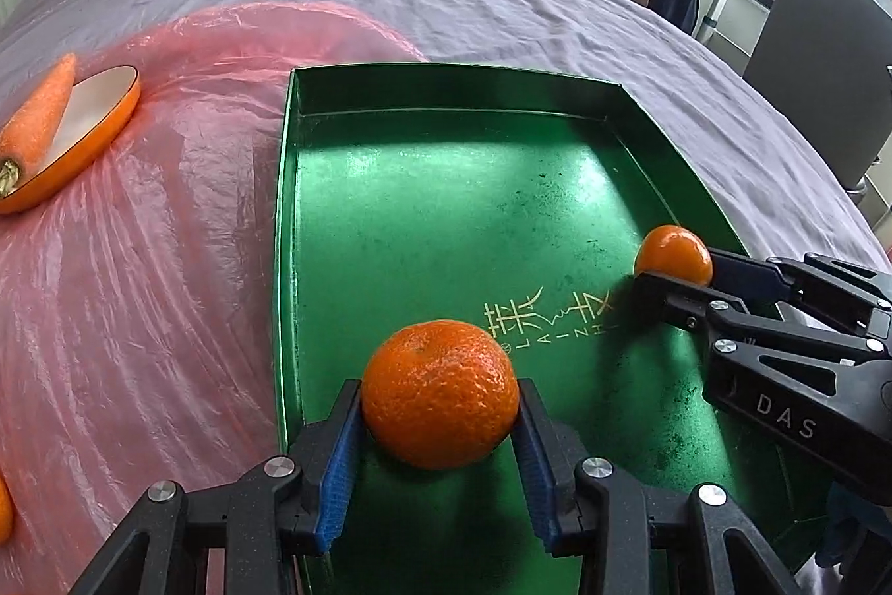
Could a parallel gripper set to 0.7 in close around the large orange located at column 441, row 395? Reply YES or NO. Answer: NO
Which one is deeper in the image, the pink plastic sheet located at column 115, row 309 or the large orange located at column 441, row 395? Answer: the pink plastic sheet
